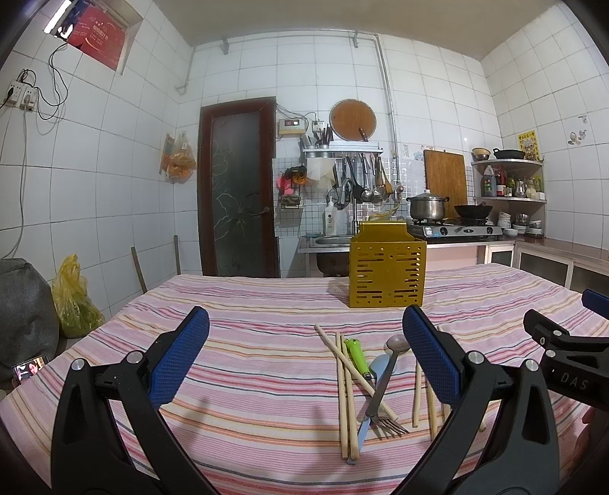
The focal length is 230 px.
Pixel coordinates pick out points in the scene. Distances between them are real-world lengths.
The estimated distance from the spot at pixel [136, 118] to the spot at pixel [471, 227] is 233.6 cm.
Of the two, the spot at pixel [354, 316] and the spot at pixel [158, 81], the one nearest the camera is the spot at pixel [354, 316].
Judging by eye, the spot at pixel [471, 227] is 123.6 cm from the camera.
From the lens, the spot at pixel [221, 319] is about 38.2 cm away.
